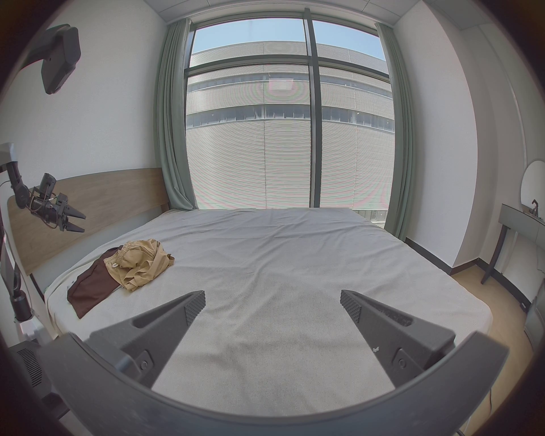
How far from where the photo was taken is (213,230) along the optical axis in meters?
0.927

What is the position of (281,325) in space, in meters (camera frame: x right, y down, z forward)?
(0.023, 0.271, 0.320)

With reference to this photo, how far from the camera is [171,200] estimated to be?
1371 mm

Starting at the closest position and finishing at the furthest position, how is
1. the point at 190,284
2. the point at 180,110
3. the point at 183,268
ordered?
the point at 190,284
the point at 183,268
the point at 180,110

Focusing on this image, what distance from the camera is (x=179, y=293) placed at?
1.354 ft

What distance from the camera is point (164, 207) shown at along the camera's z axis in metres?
1.378

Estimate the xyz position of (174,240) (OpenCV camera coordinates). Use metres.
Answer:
(-0.579, 0.131, 0.770)

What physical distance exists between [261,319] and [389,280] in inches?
18.31

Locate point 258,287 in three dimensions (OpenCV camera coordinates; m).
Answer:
(-0.046, 0.229, 0.456)

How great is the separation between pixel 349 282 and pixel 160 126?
6.331 ft

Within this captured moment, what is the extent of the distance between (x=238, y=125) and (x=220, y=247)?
1275 millimetres

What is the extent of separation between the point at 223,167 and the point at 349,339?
1.605 metres

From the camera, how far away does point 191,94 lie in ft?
3.943

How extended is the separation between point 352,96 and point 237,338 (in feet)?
6.752

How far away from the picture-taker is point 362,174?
1401mm

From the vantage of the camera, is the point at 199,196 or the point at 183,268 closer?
the point at 183,268

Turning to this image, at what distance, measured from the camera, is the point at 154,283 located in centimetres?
43.7

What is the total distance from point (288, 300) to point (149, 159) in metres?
1.725

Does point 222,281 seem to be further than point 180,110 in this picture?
No

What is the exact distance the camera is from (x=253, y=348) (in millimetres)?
262

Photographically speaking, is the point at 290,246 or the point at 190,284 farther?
the point at 290,246

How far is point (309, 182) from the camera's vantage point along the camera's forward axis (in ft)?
5.115

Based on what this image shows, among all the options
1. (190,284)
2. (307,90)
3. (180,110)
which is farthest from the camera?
(307,90)
